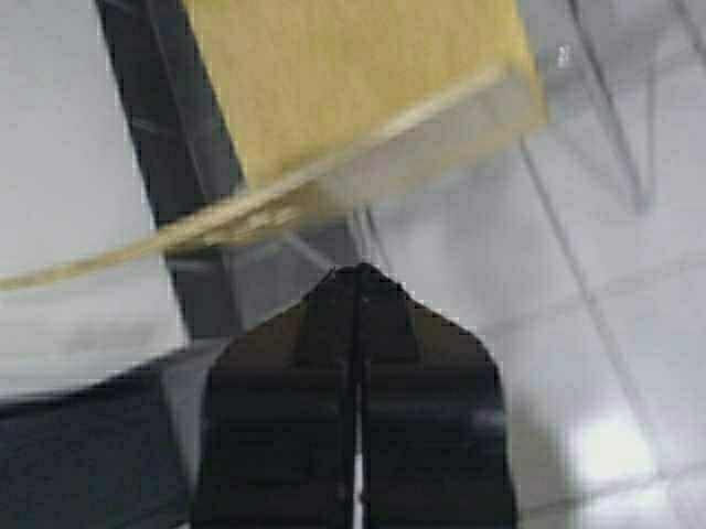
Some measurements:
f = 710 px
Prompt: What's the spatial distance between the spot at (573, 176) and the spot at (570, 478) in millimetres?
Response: 451

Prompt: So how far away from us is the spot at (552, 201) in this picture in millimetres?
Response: 1086

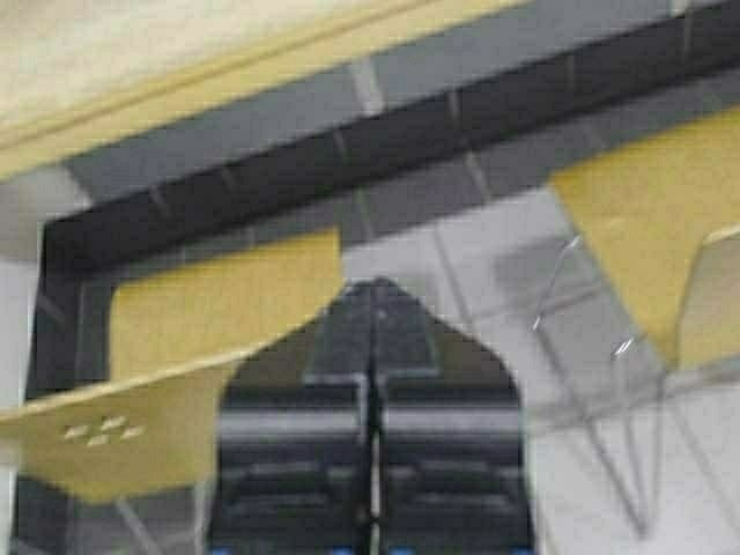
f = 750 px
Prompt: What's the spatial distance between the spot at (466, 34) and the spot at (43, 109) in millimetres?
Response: 823

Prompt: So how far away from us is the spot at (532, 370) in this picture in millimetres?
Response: 1376

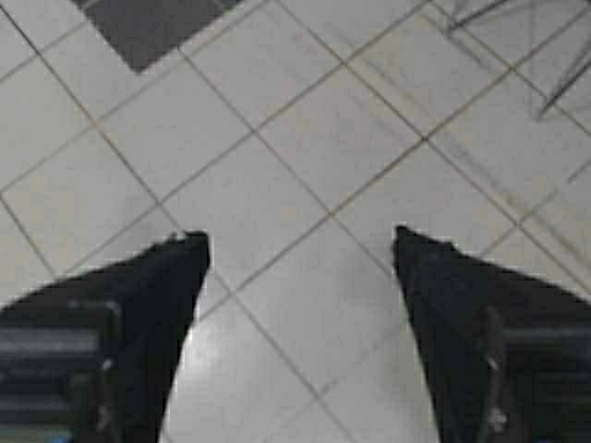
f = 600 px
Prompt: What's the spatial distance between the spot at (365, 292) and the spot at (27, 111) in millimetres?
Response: 916

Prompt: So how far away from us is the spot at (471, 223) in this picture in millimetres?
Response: 1265

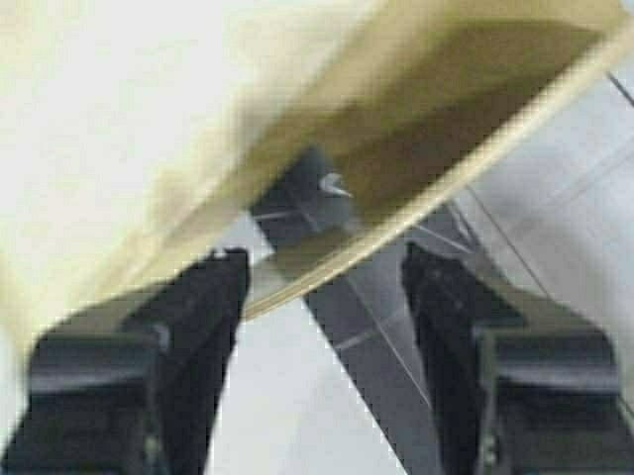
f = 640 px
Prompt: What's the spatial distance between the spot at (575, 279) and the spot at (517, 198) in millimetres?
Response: 159

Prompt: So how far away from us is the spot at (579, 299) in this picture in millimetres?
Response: 1005

